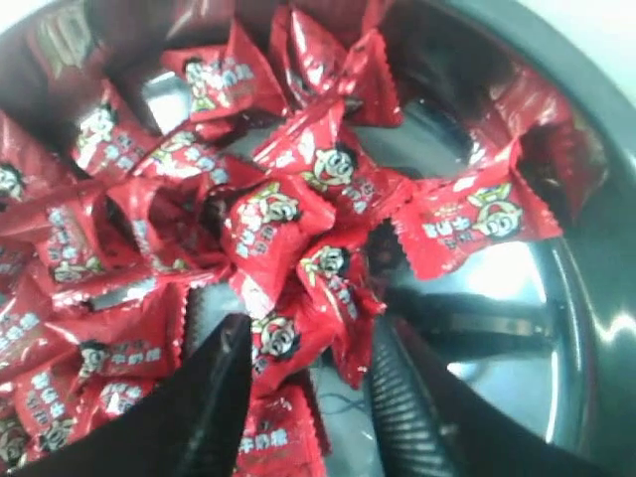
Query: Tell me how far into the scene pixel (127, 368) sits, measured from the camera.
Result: Approx. 0.145 metres
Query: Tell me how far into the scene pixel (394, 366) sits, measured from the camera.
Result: Approx. 0.095 metres
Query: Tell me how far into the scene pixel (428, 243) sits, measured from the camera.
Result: Approx. 0.139 metres
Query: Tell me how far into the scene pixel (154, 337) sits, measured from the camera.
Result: Approx. 0.148 metres
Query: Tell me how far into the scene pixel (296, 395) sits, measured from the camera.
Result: Approx. 0.149 metres
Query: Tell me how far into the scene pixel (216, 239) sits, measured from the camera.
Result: Approx. 0.147 metres
